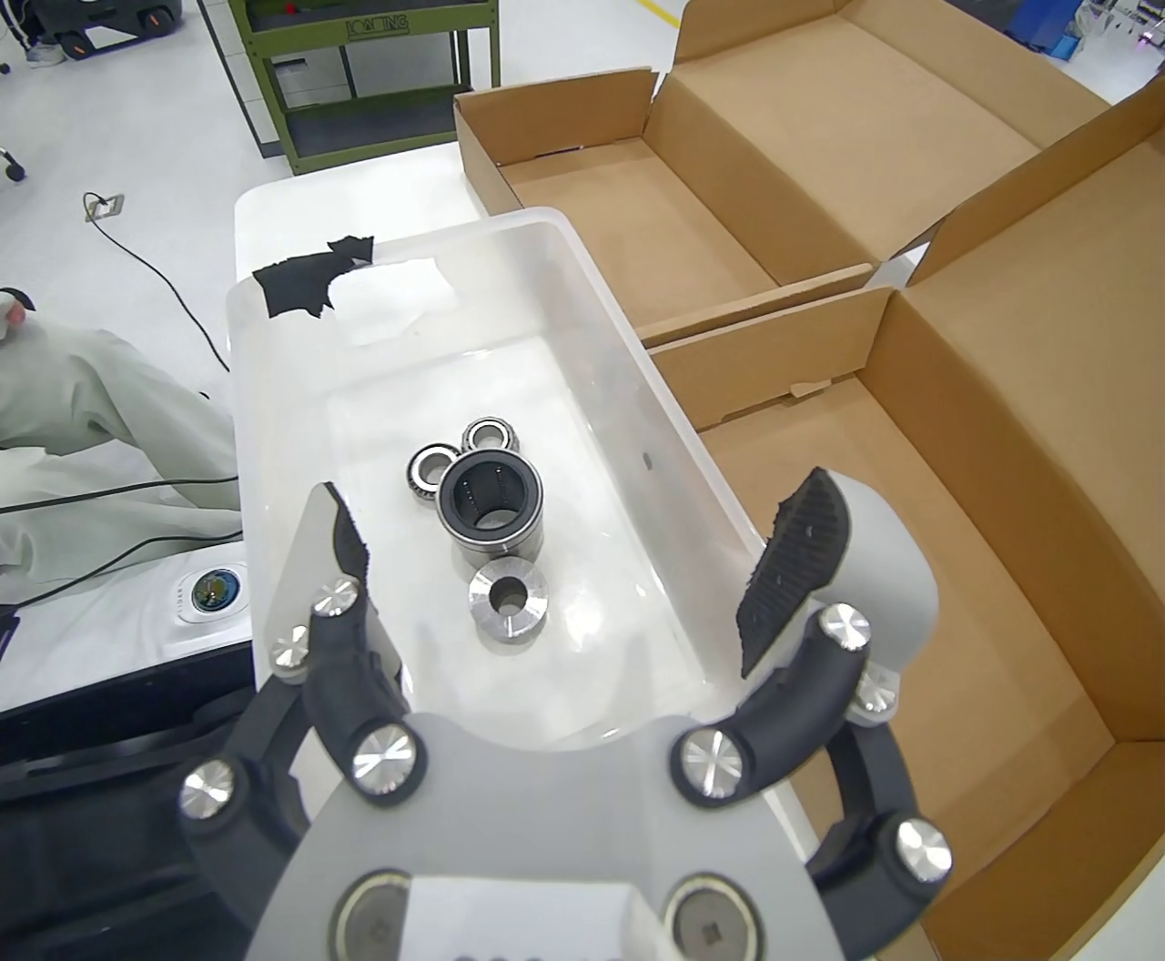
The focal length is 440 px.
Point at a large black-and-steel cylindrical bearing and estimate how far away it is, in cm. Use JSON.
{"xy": [491, 505], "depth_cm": 24.7}
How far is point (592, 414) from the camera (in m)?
0.30
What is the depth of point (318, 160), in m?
1.22
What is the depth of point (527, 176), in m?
0.42
